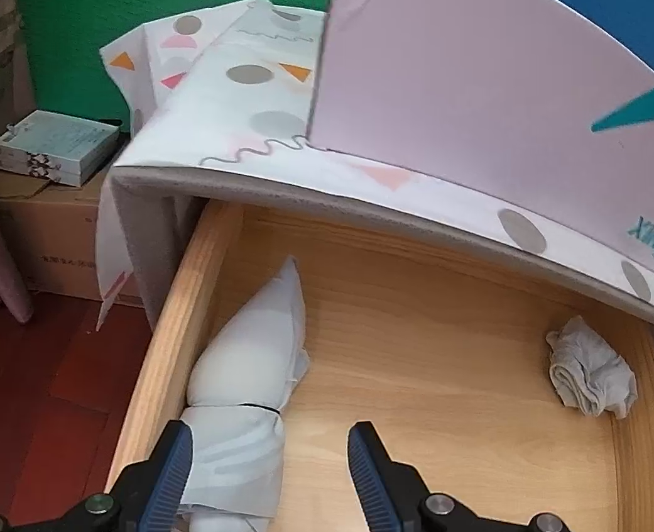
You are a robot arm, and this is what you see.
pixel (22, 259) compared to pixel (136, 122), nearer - Pixel (136, 122).
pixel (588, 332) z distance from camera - 29 centimetres.
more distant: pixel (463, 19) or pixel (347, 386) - Pixel (347, 386).
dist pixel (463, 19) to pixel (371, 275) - 23 centimetres.
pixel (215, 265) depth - 24 centimetres.
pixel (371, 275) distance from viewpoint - 33 centimetres.
